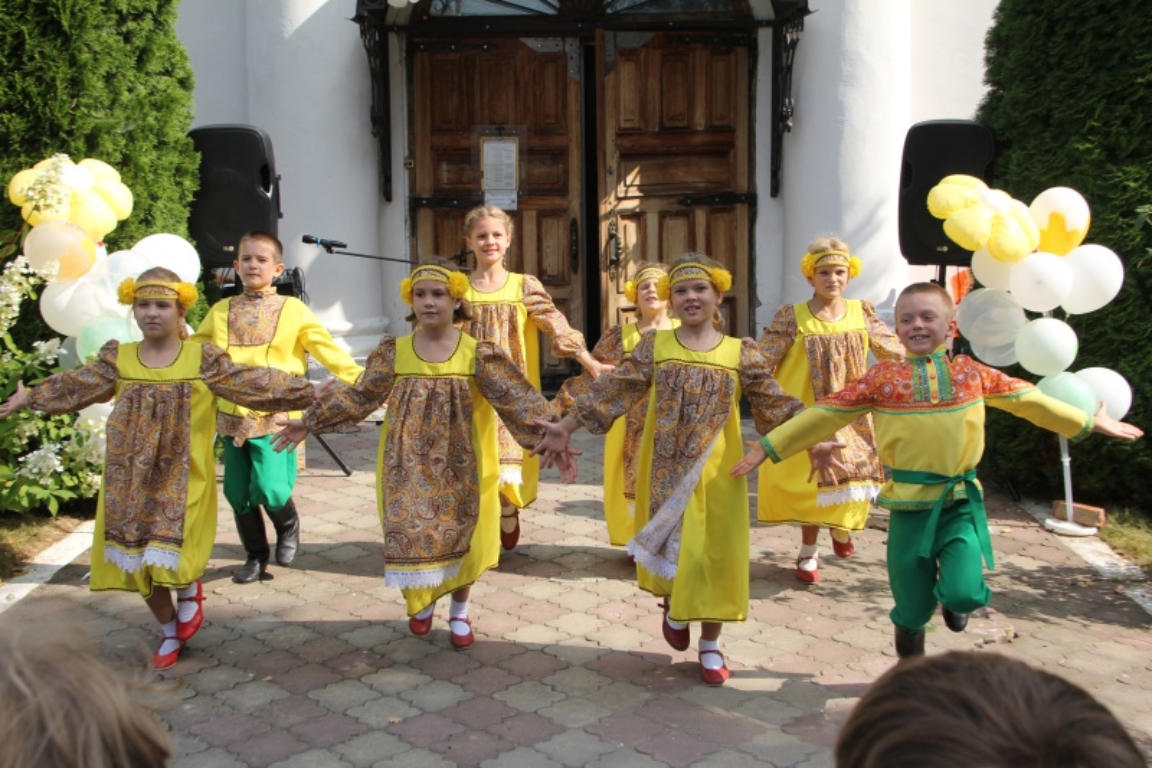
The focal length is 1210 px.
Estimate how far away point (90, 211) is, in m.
5.840
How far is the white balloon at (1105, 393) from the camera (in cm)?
584.8
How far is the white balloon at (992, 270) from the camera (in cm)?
592.6
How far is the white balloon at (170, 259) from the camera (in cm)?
619.5
